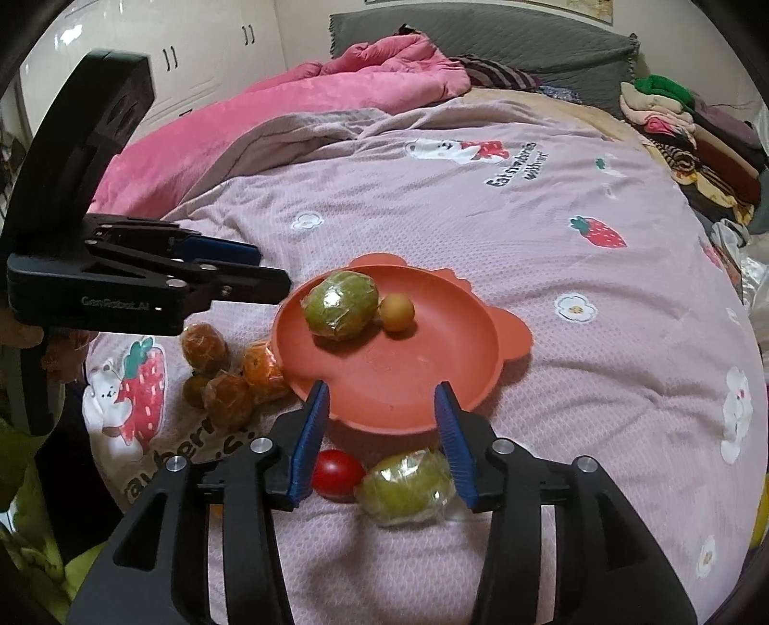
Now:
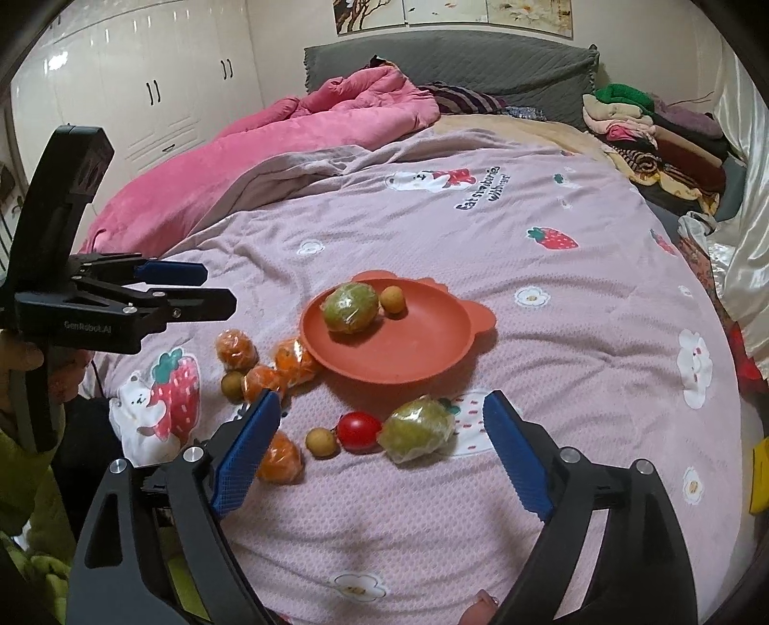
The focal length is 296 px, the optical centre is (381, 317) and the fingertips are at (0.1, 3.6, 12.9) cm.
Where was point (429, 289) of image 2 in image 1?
[448, 287]
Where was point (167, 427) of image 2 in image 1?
[132, 430]
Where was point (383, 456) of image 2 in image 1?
[362, 510]
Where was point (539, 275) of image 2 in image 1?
[585, 279]
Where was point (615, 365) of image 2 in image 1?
[661, 406]
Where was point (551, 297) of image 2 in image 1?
[598, 311]
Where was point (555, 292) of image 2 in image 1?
[603, 304]
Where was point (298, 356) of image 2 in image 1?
[268, 367]
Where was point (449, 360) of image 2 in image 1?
[469, 397]
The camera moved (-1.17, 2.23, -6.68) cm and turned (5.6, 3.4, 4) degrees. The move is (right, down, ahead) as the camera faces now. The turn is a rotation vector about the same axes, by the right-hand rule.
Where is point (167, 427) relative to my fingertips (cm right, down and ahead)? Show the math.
Same point in image 1: (132, 430)
Lens distortion: too large to triangulate
Depth: about 21.7 cm
Right of the camera: about -20.8 cm
Down from the camera: about 10.8 cm
Offset = (right, down, depth) - fingertips = (-20.8, 10.8, 21.7) - (0.1, 3.6, 12.9) = (-20.9, 7.2, 8.8) cm
Between the fingers? no
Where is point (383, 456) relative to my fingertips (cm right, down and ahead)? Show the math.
Same point in image 1: (362, 510)
Lens distortion: too large to triangulate
Depth: about 19.5 cm
Right of the camera: about 0.2 cm
Down from the camera: about 10.0 cm
Offset = (right, down, depth) - fingertips = (0.2, 10.0, 19.5) - (0.1, 3.6, 12.9) = (0.1, 6.4, 6.6) cm
Between the fingers? no
